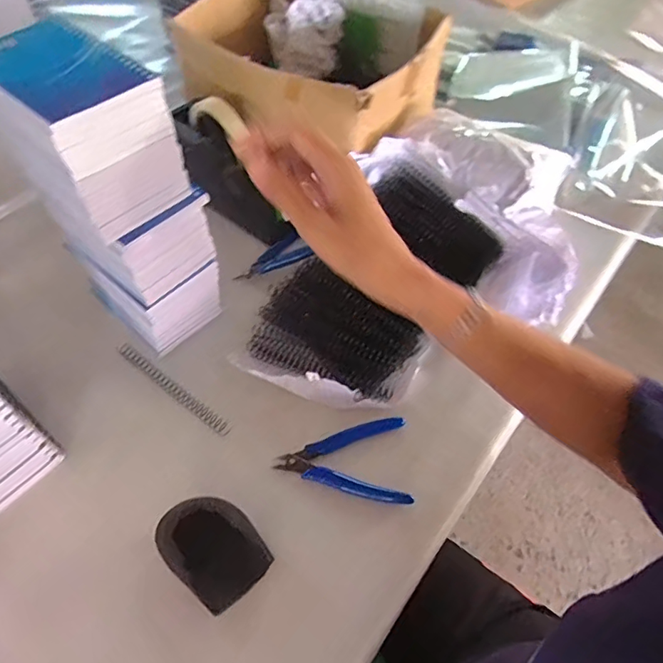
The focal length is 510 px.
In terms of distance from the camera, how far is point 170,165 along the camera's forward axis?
38.2 cm

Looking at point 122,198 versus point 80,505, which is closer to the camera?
point 122,198

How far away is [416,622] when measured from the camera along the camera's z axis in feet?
1.957

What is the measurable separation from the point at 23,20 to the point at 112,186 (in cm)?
65.7

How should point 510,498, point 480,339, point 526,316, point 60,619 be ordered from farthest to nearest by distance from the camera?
1. point 510,498
2. point 526,316
3. point 60,619
4. point 480,339

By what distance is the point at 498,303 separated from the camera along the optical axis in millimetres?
535

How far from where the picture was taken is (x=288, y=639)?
0.377 metres

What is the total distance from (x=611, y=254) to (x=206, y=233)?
51.8 cm

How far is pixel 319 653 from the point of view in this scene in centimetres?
37.4

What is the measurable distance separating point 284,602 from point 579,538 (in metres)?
1.004

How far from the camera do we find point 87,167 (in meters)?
0.334

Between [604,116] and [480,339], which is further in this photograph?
[604,116]

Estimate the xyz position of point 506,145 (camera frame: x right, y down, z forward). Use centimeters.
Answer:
(19.3, -20.5, 55.9)

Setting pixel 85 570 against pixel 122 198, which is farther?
pixel 85 570

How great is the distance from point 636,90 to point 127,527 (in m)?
0.839

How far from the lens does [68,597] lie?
40.0 cm

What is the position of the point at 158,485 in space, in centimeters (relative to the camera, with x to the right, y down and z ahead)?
(-15.3, 13.6, 44.8)

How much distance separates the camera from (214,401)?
0.490 m

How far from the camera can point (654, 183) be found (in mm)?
677

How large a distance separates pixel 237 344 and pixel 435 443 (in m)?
0.221

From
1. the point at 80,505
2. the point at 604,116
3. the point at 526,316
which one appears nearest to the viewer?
the point at 80,505

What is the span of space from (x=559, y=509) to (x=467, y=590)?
0.710 meters

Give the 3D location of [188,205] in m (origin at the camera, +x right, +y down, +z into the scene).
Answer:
(-0.117, -0.103, 0.416)
